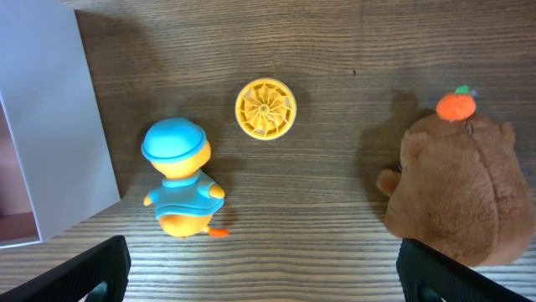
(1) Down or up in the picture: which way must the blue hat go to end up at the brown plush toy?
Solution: Down.
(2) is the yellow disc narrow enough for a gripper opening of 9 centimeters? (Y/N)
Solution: Y.
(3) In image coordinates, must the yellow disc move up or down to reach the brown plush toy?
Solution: Down.
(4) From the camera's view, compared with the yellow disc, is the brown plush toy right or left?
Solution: Right.
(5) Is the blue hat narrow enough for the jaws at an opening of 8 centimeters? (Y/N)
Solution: Y.
